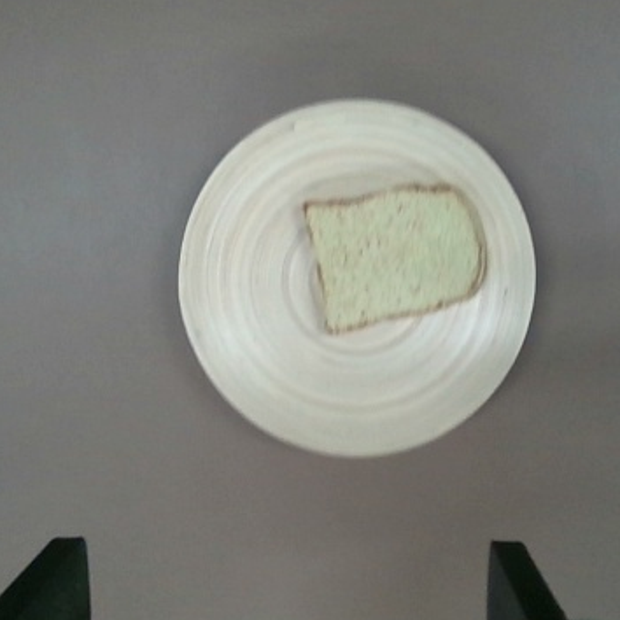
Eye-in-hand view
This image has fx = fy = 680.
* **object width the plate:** 0.30 metres.
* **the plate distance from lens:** 0.60 metres.
